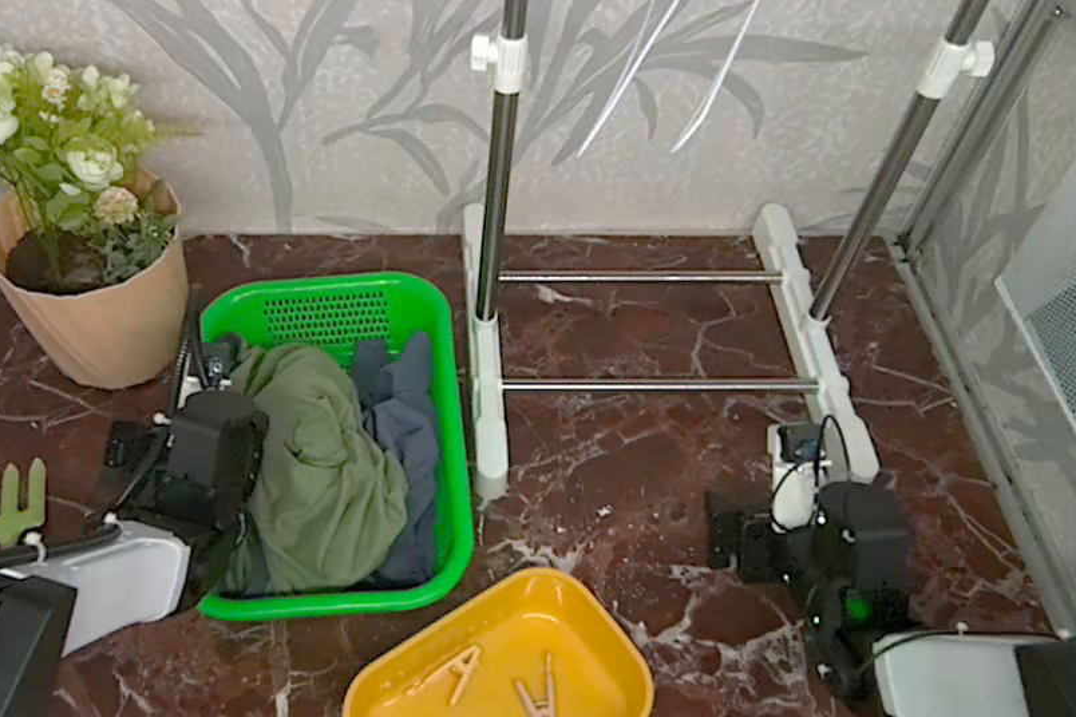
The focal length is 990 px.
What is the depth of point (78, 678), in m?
0.885
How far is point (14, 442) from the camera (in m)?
1.048
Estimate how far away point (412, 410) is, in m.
0.926
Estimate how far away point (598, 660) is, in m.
0.883
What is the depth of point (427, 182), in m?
1.215
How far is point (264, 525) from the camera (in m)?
0.876
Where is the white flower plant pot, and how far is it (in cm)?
(79, 208), 96.8 cm
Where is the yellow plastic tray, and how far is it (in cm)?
(501, 694), 86.4 cm
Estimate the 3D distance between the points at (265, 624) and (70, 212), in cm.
44.1
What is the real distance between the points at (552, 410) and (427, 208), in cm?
32.7
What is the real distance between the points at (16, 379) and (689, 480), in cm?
73.7
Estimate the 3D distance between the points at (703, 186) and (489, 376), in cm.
40.3
